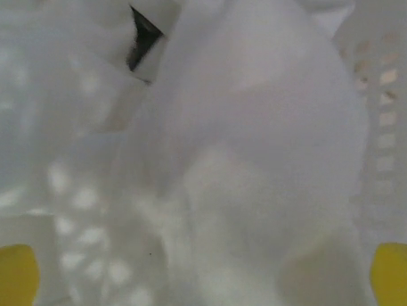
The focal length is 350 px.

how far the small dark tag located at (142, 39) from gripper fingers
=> 5.4 in
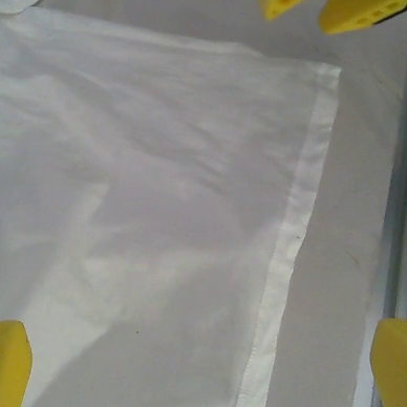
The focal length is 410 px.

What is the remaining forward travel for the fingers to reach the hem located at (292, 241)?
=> 7.2 in
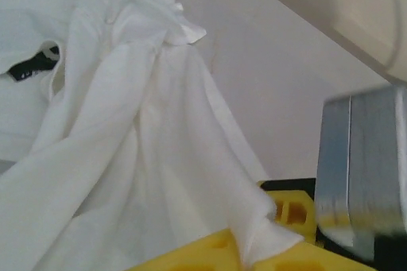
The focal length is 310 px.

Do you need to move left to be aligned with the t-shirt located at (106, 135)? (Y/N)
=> Y
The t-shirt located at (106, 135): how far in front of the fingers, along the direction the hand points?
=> 6.4 in
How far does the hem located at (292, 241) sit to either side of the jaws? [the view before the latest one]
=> right: 2.7 in
